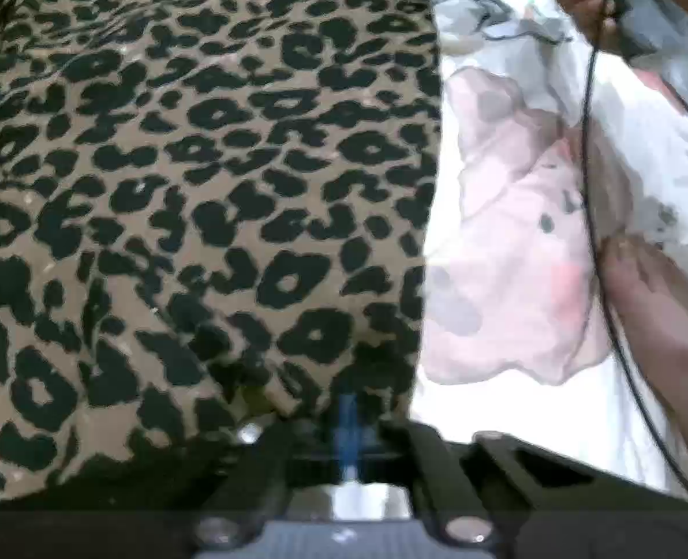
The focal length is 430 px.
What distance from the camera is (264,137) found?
18.5 cm

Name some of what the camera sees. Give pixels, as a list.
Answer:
- black cable (587,184)
- leopard-print garment (146,173)

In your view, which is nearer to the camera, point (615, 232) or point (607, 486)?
point (607, 486)

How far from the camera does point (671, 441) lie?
0.175 m

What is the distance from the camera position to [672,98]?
0.297 metres

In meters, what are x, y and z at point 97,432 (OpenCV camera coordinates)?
(-0.086, 0.052, 0.124)

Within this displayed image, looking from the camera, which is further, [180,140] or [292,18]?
[292,18]

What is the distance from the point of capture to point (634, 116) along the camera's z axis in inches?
10.31

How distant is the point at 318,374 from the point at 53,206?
0.429ft

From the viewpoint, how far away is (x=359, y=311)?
6.36 inches

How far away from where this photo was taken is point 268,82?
0.653 ft

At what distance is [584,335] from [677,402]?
0.081 meters

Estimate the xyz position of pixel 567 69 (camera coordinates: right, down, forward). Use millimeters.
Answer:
(166, -159, 259)

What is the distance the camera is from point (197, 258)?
0.158 m

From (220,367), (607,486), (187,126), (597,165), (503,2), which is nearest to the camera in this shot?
(607,486)

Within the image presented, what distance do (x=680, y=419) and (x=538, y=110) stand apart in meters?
0.204

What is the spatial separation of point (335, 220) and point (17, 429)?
15.2cm

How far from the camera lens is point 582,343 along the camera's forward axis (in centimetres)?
18.5
